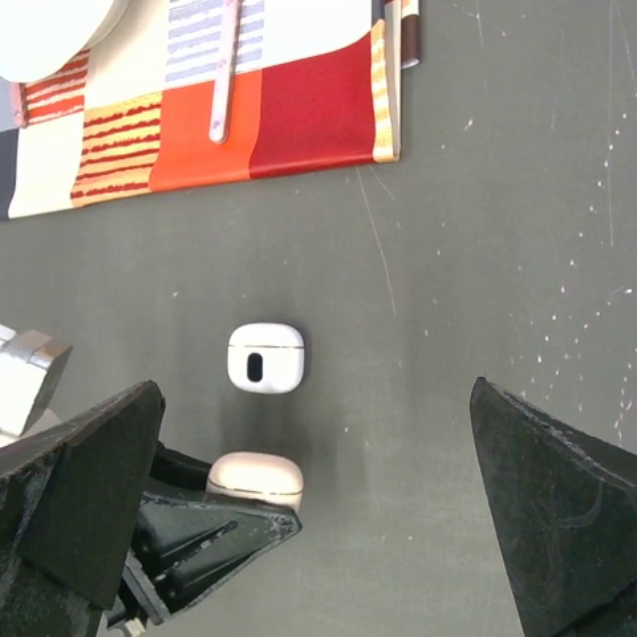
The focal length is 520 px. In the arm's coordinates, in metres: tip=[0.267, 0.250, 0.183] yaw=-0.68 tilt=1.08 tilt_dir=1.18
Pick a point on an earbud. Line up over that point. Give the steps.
Earbud: at (251, 477)
Spot straight below the gripper: (454, 393)
Error right in the image ≈ -0.098 m
Error up in the image ≈ -0.046 m
Image right, in the arm's axes = (cos(yaw), sin(yaw)) = (cos(-0.68), sin(-0.68)) = (0.778, -0.629)
Image up, in the arm's axes = (-sin(yaw), cos(yaw)) = (0.629, 0.778)
Move = error right × image right + error up × image up = -0.098 × (0.778, -0.629) + (-0.046) × (0.629, 0.778) = (-0.105, 0.026) m
New position = tip + move = (0.267, 0.250) + (-0.105, 0.026) = (0.162, 0.276) m
Distance to move = √((-0.105)² + 0.026²) = 0.108 m
Lined up to begin with (within 0.02 m)? 0.108 ≥ 0.02, so no
